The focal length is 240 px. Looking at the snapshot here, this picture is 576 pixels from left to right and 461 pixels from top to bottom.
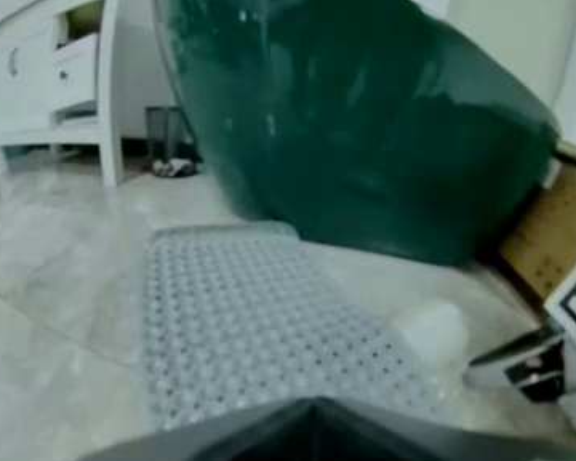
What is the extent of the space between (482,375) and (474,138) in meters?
0.488

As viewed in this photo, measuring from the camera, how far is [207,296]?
385mm

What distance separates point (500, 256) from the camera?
2.297 feet

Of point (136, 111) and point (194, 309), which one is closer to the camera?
point (194, 309)

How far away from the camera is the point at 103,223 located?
561 millimetres

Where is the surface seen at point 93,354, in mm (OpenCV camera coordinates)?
(-269, 152, 253)

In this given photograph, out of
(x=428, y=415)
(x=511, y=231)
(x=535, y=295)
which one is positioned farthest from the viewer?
(x=511, y=231)

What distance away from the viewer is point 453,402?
0.255 metres

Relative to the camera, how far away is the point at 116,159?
0.782m

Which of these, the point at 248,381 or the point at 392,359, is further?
the point at 392,359

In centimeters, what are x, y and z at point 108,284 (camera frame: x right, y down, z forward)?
(-32.4, 8.2, 37.6)

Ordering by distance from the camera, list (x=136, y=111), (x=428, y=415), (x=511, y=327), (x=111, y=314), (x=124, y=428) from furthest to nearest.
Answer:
(x=136, y=111)
(x=511, y=327)
(x=111, y=314)
(x=428, y=415)
(x=124, y=428)

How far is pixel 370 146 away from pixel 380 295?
0.311m

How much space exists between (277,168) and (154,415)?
476mm

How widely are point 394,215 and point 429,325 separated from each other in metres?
0.304

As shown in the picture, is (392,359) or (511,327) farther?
(511,327)

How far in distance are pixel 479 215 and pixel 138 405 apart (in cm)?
80.6

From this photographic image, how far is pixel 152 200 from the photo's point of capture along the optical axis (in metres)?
0.722

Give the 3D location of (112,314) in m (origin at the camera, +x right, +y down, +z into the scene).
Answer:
(-0.276, 0.118, 0.319)

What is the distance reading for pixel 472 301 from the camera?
0.514 metres

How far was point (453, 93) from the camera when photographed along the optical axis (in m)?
0.393

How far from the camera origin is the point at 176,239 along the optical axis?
502mm

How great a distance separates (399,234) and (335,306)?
1.003 ft
